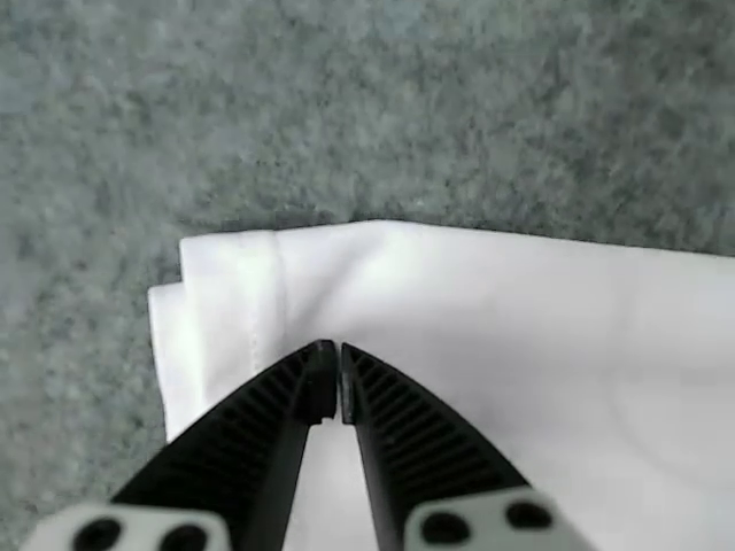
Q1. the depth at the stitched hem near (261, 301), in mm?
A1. 127 mm

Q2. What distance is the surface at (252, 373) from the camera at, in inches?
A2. 5.1 in

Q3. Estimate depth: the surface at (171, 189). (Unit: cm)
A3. 12.6 cm

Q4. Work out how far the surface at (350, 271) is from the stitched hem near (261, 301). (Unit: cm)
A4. 2.3 cm

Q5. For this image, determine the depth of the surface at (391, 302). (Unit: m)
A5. 0.130 m

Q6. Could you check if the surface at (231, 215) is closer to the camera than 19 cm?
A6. yes

